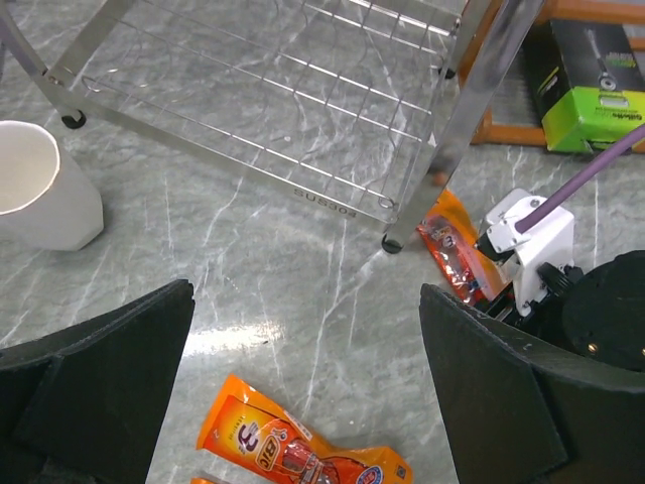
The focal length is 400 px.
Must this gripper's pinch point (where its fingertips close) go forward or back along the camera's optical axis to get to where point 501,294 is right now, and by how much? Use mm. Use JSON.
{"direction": "forward", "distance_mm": 148}

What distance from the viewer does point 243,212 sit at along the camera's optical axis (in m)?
0.427

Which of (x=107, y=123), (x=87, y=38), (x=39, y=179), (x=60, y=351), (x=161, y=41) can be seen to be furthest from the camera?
(x=161, y=41)

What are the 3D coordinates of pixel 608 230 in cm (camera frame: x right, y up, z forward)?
(34.1, 1.7, 46.4)

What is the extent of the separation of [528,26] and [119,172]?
1.310 feet

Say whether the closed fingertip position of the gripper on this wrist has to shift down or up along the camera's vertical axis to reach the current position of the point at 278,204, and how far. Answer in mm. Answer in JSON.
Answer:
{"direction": "up", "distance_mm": 62}

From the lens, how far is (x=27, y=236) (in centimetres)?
32.6

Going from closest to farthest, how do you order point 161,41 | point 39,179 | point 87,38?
point 39,179
point 87,38
point 161,41

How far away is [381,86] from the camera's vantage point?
0.505 meters

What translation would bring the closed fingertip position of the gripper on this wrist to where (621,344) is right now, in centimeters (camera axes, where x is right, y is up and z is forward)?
(14.5, -2.9, 3.2)

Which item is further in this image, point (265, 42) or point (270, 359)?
point (265, 42)

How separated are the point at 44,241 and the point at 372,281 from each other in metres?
0.308

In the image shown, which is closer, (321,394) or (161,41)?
(321,394)

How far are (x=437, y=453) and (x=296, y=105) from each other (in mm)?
407

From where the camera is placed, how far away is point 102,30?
1.373ft

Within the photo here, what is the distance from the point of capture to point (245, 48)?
50.5cm

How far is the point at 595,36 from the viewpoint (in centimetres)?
46.6

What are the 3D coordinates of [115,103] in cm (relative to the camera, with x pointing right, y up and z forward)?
(-24.2, 16.6, 45.9)

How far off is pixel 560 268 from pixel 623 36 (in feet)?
1.284

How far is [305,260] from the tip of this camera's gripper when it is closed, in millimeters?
266

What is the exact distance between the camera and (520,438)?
0.240ft

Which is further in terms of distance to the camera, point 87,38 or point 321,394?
point 87,38

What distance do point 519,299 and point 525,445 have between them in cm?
22.7

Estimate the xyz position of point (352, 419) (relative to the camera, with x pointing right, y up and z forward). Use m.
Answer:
(0.029, -0.163, 0.366)

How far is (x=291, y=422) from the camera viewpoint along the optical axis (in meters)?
0.334

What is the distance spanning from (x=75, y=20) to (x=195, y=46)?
155 mm

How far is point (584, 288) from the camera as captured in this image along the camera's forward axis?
20.4cm
